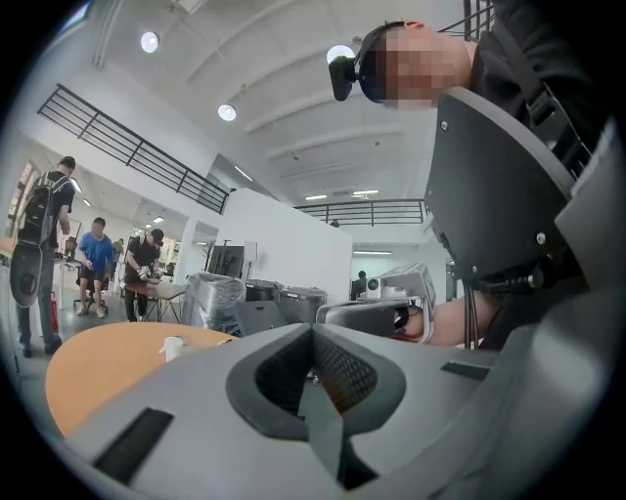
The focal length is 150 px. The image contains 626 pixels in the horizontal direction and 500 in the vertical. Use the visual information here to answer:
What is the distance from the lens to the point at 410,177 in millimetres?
6514

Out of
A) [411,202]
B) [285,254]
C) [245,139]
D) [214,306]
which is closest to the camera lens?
[214,306]

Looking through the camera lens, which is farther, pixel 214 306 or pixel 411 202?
pixel 411 202

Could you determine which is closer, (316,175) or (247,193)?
(247,193)

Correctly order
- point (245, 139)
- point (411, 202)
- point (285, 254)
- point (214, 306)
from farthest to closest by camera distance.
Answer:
1. point (245, 139)
2. point (411, 202)
3. point (285, 254)
4. point (214, 306)

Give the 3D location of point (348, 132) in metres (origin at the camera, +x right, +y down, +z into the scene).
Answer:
(1.577, -4.957, 5.347)

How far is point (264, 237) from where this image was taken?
4.306 m

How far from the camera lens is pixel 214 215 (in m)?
5.336

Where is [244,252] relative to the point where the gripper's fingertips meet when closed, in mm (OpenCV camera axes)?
(-1820, 107, 3600)

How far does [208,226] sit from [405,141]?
8.979 meters

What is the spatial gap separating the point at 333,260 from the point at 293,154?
646.4cm

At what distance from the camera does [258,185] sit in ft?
25.086

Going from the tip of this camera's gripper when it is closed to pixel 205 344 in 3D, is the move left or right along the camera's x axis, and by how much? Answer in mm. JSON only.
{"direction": "left", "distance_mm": 808}

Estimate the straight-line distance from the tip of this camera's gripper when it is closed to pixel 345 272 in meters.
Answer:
3.165

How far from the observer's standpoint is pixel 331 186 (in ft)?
28.797

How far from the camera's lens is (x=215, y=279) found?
1817 millimetres

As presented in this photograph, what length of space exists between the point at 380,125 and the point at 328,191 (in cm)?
511.6

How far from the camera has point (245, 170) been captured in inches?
258.65

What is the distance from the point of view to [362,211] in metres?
5.665

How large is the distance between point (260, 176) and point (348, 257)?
6.986 metres

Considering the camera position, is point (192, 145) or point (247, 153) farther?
point (247, 153)

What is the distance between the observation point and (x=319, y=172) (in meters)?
7.883

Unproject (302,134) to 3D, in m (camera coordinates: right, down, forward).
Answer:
(-0.437, -5.184, 5.821)

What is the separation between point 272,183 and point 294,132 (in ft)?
10.932

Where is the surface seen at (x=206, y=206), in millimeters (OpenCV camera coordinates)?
(-4283, -1629, 5150)

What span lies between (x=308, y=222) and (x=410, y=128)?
579.6cm

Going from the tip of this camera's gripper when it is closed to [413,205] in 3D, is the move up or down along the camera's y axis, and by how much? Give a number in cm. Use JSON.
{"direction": "up", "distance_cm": 165.4}
